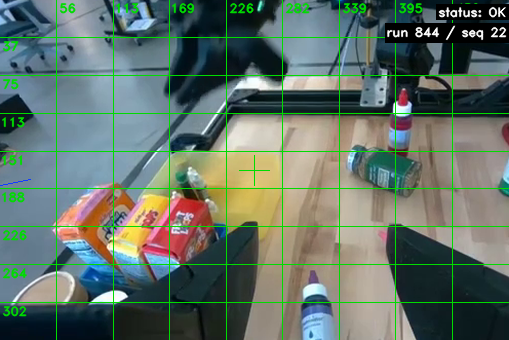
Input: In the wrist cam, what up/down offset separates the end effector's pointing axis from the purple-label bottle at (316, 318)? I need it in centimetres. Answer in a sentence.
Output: In the tool frame, the purple-label bottle at (316, 318)'s up/down displacement from the approach line is 21.7 cm down.
